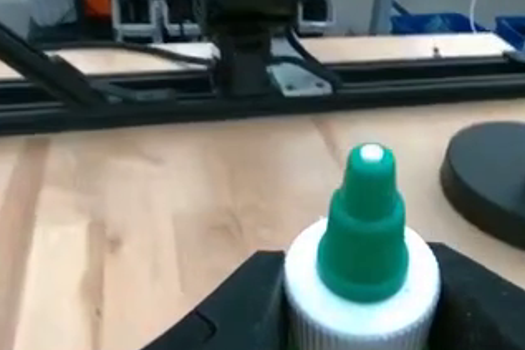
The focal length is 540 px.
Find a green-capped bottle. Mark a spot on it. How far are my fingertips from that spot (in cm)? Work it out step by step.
Where the fingertips would meet: at (354, 264), depth: about 10.9 cm
Green-capped bottle: at (360, 261), depth: about 8.4 cm
Ahead = object depth - fingertip depth = 8.4 - 10.9 = -2.5 cm
Right of the fingertips: about -0.2 cm
Down from the fingertips: about -0.5 cm
Distance = sqrt(ahead^2 + right^2 + down^2) = sqrt((-2.5)^2 + (-0.2)^2 + (-0.5)^2) = 2.6 cm
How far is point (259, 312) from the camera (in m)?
0.07
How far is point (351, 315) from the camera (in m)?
0.09
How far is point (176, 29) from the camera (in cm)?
203.9
